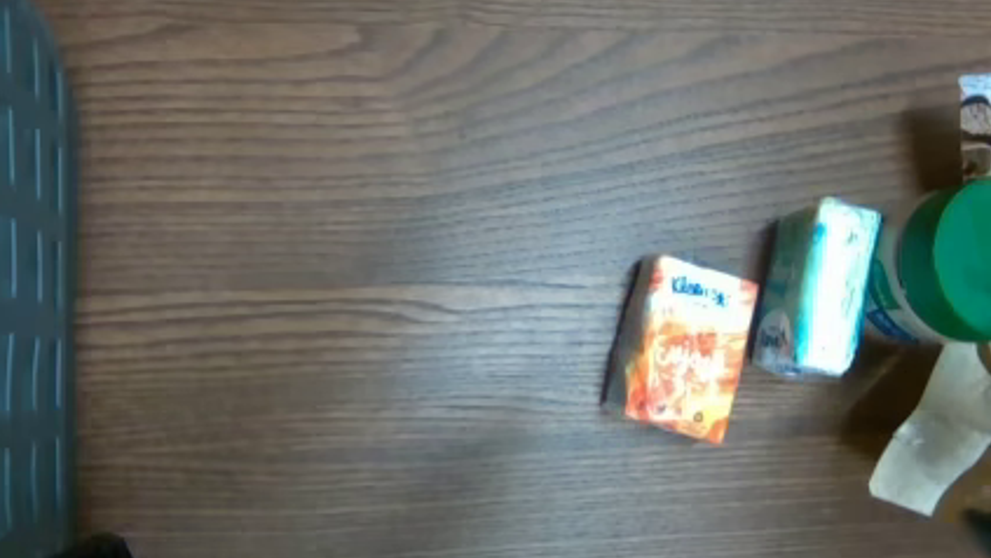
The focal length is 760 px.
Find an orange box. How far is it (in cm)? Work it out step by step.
Location: (689, 315)
Edge pixels: (660, 425), (704, 270)
Size in pixels = sqrt((704 - 660)^2 + (425 - 270)^2) = 161 px
True size ≈ 7.2 cm
Distance from the camera = focal length * true size / size in pixels = 760 * 7.2 / 161 = 34.0 cm
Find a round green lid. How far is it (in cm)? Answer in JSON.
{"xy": [987, 240], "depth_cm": 30.0}
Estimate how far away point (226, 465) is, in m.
0.331
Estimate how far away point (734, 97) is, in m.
0.378
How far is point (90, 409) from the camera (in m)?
0.323
